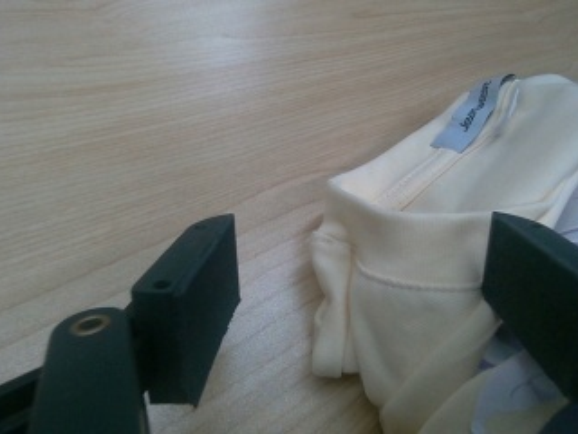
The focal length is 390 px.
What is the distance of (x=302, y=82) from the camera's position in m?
0.209

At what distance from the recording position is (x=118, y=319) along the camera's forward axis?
7.1 centimetres

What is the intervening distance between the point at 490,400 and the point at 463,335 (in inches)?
0.59

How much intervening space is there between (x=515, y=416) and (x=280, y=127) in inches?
5.91

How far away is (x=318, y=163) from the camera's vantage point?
0.595ft

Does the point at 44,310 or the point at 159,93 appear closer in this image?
the point at 44,310

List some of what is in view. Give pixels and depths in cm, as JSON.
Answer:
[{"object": "grey label", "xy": [472, 114], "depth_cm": 15.8}]

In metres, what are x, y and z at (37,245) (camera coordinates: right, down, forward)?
(-0.084, 0.009, 0.138)

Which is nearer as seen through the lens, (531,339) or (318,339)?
(531,339)

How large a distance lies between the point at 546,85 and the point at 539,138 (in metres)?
0.034

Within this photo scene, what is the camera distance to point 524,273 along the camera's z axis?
0.248 feet

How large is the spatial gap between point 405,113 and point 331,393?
152 millimetres

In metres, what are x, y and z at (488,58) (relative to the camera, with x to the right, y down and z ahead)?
(0.140, -0.111, 0.264)

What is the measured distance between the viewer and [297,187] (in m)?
0.172

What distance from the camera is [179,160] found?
0.549ft

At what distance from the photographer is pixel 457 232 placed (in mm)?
91

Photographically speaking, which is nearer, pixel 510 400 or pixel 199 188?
pixel 510 400

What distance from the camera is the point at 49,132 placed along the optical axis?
0.162 m
